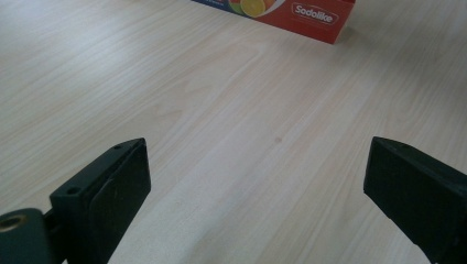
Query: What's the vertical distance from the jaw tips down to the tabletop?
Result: roughly 3.3 inches
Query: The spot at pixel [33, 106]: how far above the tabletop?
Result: roughly 0.0 inches
